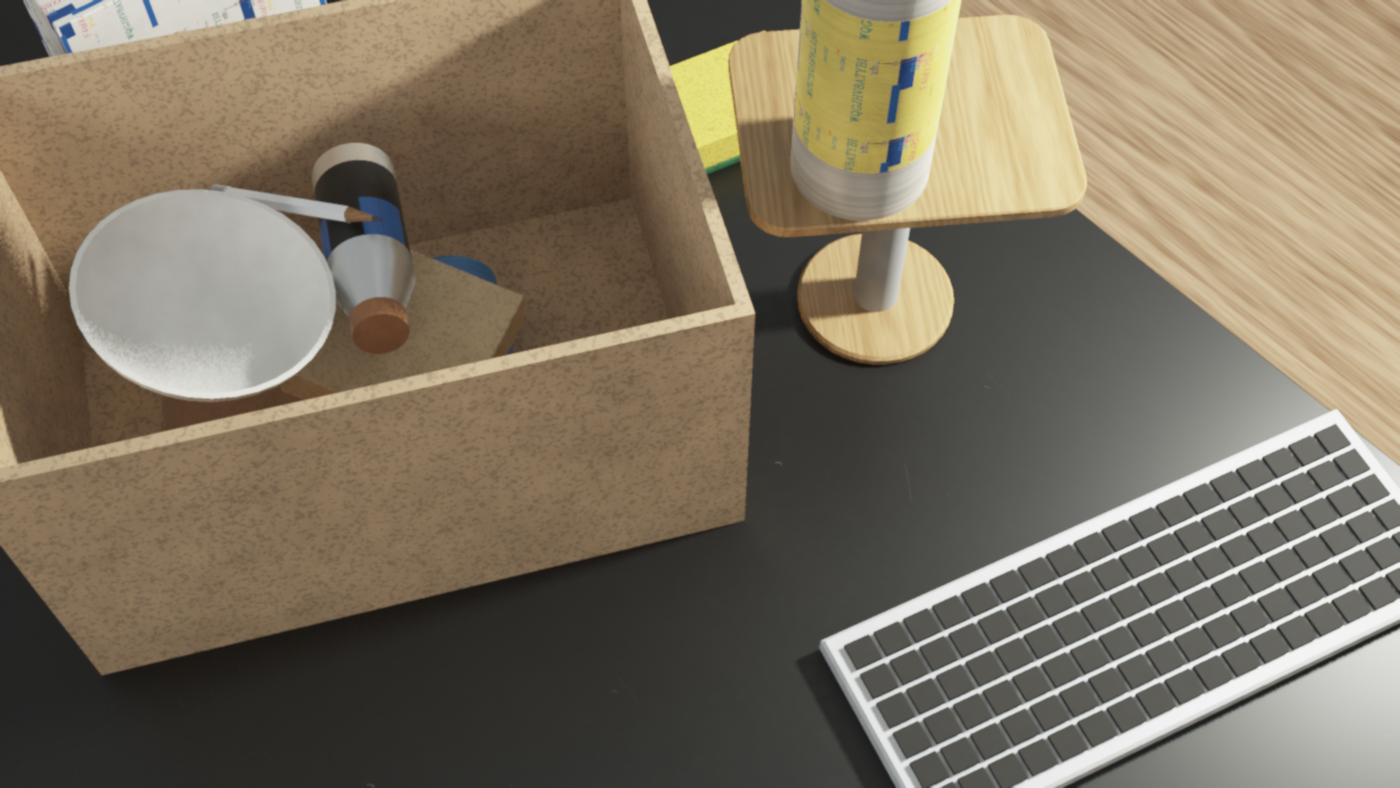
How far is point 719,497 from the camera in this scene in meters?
0.987

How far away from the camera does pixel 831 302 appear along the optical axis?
1.095m

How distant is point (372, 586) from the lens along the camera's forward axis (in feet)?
3.169

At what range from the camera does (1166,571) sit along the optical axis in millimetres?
985

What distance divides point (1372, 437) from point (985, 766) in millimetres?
1043

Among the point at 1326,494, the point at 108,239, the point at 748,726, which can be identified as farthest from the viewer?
the point at 1326,494

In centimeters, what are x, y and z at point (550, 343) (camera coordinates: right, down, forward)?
(-9.5, -3.2, 108.4)

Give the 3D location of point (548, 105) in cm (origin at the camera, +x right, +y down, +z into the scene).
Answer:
(-9.3, -17.7, 104.7)

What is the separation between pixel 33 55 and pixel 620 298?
474mm

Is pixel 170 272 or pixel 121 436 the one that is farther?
pixel 121 436

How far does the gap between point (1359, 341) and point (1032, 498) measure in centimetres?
98.7

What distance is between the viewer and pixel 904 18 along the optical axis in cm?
78.4

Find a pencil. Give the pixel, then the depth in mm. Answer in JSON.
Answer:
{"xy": [301, 205], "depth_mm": 931}

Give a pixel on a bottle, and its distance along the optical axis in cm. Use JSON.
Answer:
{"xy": [366, 246], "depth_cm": 91.2}

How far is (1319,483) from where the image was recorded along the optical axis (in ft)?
3.331

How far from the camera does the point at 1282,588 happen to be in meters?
0.983

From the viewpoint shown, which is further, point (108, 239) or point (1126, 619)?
point (1126, 619)

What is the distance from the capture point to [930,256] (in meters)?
1.114

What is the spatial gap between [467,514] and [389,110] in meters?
0.257
